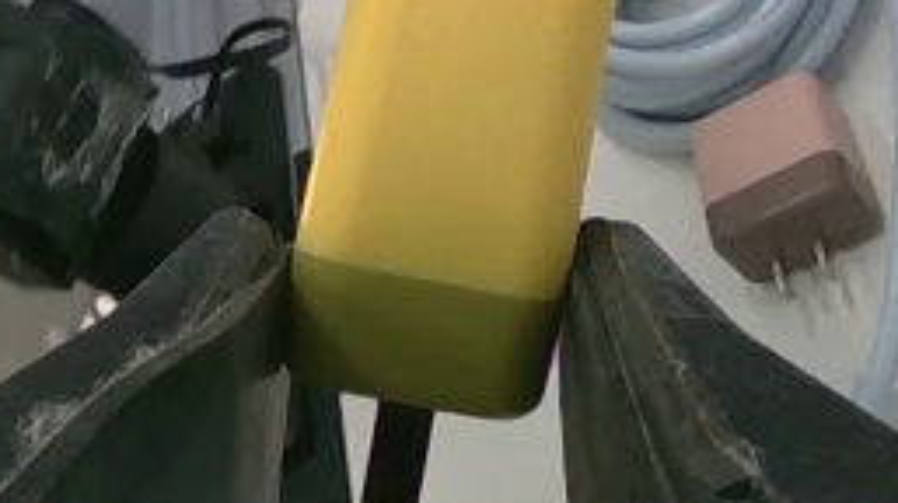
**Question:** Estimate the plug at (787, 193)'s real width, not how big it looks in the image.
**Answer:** 43 mm

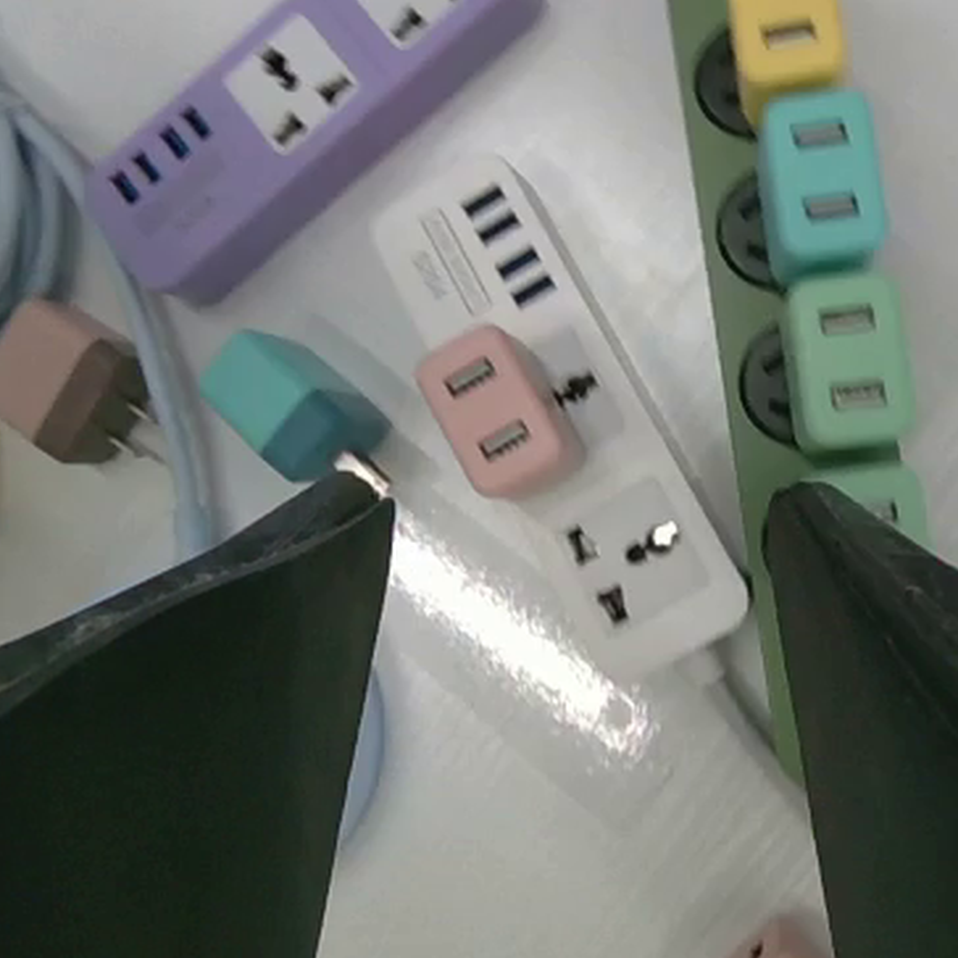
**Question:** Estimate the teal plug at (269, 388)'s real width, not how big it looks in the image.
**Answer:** 47 mm

